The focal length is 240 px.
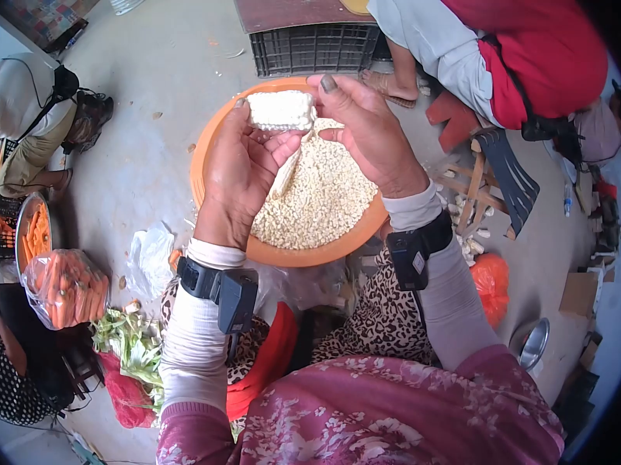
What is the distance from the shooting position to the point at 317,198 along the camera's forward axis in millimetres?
651

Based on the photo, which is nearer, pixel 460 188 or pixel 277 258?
pixel 277 258

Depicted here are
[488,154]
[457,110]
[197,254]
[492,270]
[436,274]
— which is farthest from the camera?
[492,270]

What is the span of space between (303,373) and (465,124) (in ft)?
2.632

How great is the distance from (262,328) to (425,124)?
2.903 ft

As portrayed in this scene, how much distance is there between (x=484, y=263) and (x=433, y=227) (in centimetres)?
72.0

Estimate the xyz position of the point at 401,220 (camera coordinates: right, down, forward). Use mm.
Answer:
(96, -12, 238)

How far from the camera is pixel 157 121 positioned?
2.374 feet

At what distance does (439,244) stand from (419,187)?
7.1 centimetres

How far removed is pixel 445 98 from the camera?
24.54 inches

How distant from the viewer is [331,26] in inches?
21.05

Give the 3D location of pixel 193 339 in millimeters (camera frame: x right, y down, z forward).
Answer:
(-123, 117, 216)

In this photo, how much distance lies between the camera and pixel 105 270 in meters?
0.656

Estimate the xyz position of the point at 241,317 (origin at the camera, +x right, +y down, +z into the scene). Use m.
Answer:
(-0.063, 0.079, 0.205)

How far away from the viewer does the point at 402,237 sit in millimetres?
208

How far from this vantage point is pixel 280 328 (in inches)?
17.14

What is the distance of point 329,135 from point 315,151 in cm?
38.6

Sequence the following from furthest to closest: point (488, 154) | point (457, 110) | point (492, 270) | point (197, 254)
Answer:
point (492, 270)
point (457, 110)
point (488, 154)
point (197, 254)

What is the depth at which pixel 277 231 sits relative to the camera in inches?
23.92

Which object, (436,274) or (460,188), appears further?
(460,188)

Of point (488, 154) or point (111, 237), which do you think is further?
point (111, 237)

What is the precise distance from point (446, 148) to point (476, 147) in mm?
349

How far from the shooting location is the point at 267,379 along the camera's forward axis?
334 millimetres
